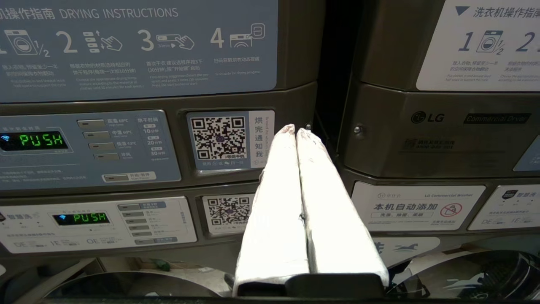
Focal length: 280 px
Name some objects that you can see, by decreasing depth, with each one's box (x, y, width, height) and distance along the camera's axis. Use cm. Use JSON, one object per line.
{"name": "gray washing machine", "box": [316, 0, 224, 266], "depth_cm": 32.3}
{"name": "gray washing machine", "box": [0, 0, 325, 296], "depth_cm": 30.7}

